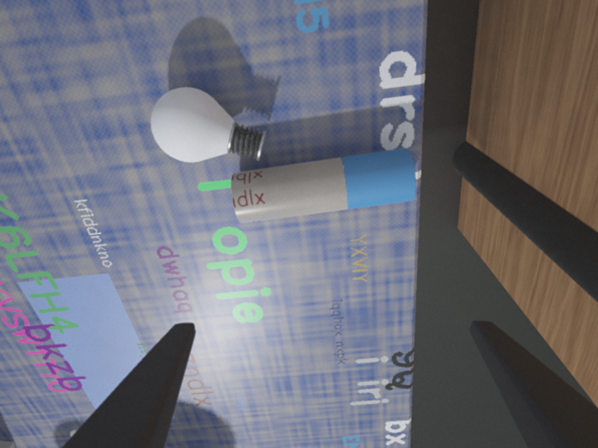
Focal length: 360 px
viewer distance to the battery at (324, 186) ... 0.14 meters
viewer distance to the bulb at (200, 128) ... 0.12 meters
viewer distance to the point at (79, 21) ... 0.13 meters
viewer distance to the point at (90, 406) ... 0.23 meters
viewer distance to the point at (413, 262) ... 0.18 meters
